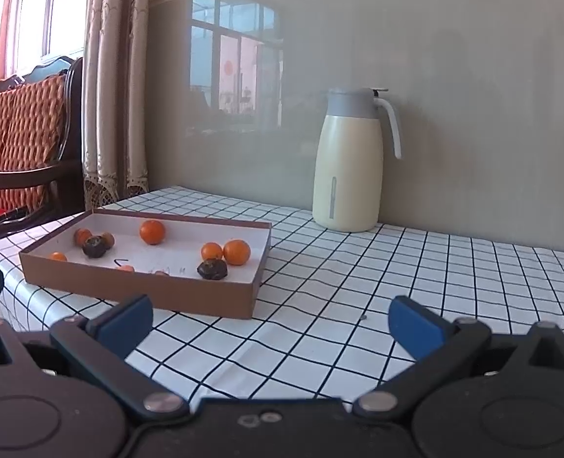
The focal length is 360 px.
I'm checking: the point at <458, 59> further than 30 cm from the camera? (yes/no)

Yes.

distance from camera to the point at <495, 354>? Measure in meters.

About 0.078 m.

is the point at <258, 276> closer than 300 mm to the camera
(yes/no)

No.

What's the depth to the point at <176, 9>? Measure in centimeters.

About 85.7 cm.

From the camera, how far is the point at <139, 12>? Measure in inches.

About 32.0 in.

